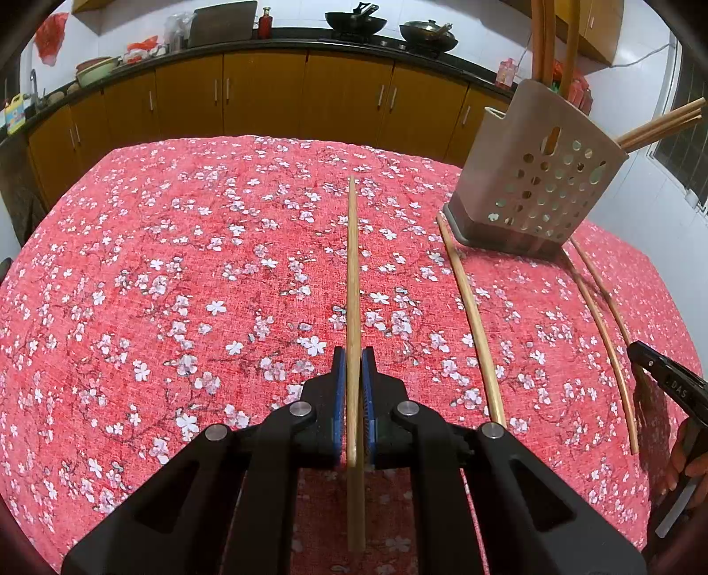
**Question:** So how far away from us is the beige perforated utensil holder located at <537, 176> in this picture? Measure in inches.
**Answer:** 6.1 inches.

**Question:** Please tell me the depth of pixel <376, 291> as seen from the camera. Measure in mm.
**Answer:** 162 millimeters.

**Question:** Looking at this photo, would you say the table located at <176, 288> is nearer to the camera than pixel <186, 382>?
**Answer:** No.

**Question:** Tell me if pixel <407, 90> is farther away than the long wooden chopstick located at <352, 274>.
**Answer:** Yes.

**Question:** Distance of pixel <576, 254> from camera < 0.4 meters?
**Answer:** Yes.

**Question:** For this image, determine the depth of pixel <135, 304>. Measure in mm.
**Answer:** 124 millimeters.

